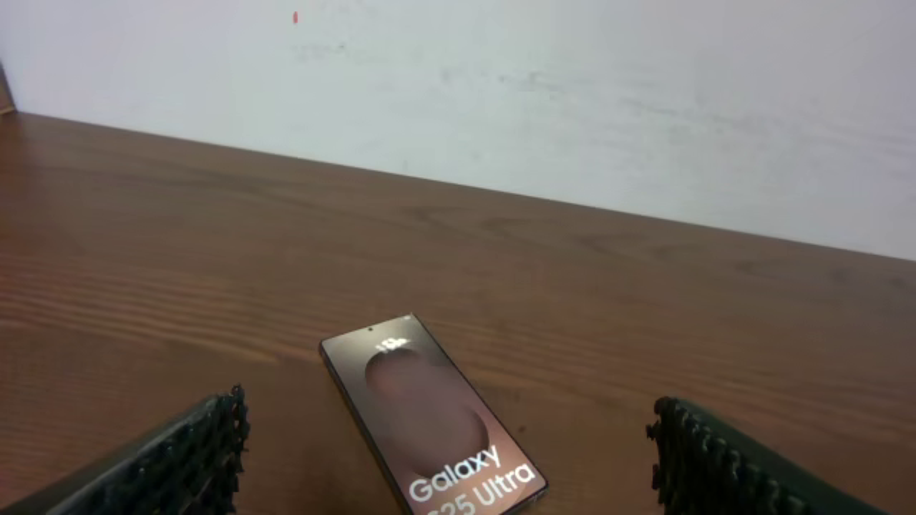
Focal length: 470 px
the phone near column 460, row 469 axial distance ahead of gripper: 10.9 centimeters
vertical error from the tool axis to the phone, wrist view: 14.7 centimeters down
